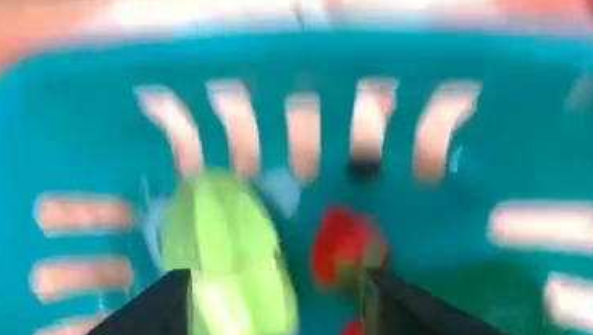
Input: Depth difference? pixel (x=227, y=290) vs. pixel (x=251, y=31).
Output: Around 5.2 centimeters, I think.
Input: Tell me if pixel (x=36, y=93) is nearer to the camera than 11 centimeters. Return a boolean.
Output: false
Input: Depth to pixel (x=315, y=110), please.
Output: About 19.7 centimeters from the camera.
